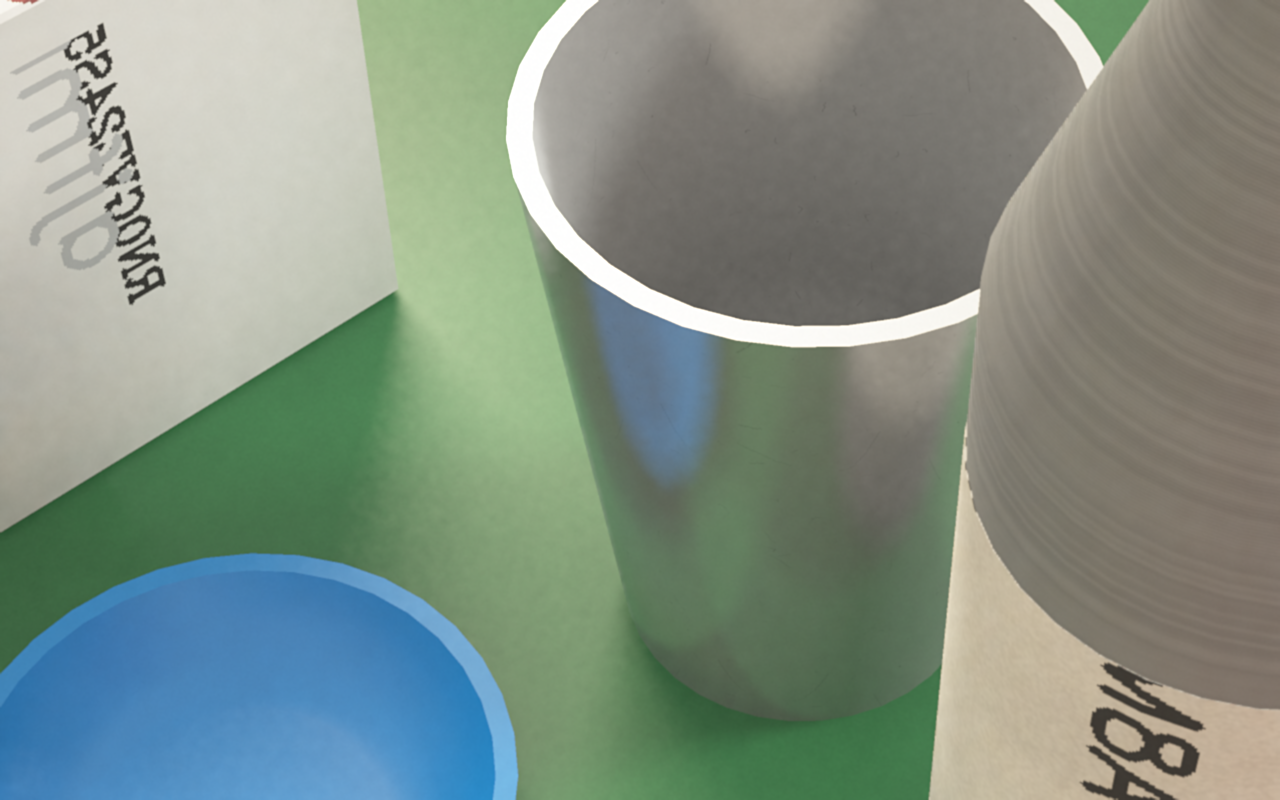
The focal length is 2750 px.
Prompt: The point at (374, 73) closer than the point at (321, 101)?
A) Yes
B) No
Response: B

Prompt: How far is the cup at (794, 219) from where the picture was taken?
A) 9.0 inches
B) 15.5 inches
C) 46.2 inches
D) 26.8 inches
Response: B

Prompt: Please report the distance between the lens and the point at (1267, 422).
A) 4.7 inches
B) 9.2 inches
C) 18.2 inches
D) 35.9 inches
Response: B

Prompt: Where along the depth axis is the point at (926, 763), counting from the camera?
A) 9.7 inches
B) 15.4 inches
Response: B

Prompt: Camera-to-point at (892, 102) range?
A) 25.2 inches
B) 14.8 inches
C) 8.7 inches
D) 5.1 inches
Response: B

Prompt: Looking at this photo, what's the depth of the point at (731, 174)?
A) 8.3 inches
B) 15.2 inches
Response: B

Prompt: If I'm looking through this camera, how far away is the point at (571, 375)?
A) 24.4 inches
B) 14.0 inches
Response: B

